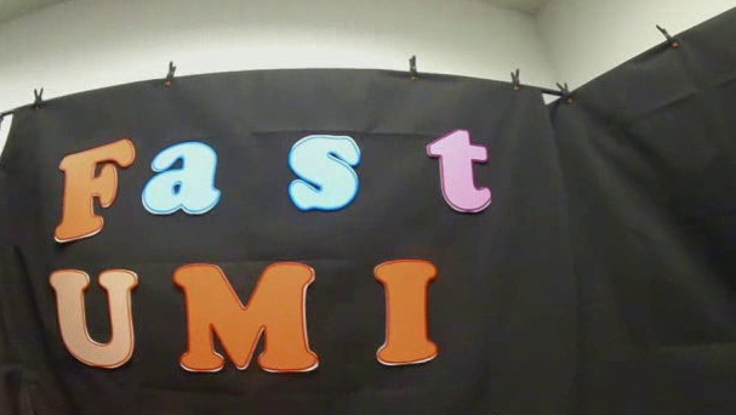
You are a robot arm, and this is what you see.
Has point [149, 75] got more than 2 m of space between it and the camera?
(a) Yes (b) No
(b)

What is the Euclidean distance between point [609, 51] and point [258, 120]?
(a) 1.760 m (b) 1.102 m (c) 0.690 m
(a)

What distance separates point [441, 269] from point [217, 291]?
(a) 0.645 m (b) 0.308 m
(a)

